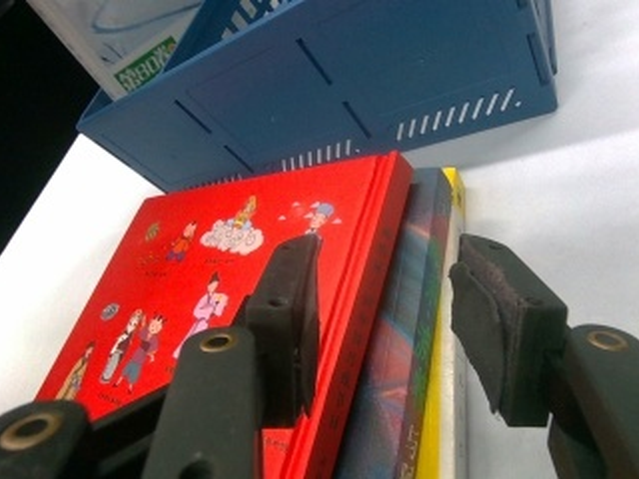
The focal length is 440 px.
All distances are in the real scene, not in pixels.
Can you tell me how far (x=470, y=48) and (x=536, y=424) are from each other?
0.461 ft

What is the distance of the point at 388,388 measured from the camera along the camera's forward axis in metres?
0.12

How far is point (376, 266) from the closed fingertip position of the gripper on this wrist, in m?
0.03

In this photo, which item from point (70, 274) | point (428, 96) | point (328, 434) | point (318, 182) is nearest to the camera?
point (328, 434)

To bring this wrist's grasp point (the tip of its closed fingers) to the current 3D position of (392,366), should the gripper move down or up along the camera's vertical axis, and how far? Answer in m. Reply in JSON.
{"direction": "down", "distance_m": 0.031}

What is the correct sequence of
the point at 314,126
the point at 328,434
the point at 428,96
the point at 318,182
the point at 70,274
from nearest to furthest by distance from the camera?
1. the point at 328,434
2. the point at 318,182
3. the point at 428,96
4. the point at 314,126
5. the point at 70,274

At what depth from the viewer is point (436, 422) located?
0.417 ft

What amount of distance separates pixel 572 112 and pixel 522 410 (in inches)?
5.83

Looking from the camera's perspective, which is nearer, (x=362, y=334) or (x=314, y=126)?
(x=362, y=334)

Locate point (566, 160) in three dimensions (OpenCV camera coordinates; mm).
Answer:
(97, -31, 163)

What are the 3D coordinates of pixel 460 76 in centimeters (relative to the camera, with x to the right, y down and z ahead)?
(5.8, -6.7, 17.4)

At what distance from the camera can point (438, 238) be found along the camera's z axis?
0.15 metres

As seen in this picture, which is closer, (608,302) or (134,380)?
(608,302)

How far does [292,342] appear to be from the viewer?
71 mm

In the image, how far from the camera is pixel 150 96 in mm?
229

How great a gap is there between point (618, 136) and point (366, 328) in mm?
121

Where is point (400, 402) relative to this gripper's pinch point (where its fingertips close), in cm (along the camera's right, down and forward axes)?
(0.6, 3.9, 0.9)

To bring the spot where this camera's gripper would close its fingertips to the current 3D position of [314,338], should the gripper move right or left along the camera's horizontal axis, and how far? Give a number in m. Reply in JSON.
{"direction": "left", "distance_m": 0.017}

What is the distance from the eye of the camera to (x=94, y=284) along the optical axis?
0.35 m

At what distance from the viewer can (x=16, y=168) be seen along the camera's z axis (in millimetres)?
1199

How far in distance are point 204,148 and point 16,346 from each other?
260 millimetres

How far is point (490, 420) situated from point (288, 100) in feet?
0.52

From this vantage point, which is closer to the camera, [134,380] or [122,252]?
[134,380]

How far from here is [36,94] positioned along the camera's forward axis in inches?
50.68

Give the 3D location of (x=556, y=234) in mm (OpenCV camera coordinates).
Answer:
(86, -2, 151)

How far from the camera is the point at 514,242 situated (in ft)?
0.52
